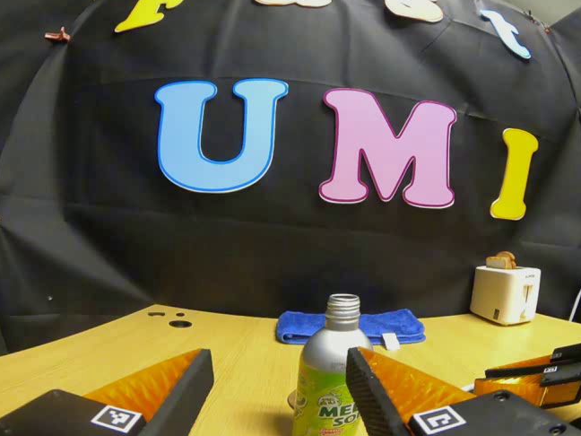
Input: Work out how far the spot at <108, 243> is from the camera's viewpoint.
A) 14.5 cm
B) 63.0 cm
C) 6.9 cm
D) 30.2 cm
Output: B
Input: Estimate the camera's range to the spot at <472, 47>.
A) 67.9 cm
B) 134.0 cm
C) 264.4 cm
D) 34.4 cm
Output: A
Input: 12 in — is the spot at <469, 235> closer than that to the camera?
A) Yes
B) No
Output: B
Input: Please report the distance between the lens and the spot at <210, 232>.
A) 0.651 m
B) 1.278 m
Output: A
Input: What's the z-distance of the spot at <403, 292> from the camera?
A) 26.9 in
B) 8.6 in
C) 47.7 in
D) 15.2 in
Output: A
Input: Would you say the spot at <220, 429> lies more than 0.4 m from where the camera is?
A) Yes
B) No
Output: B
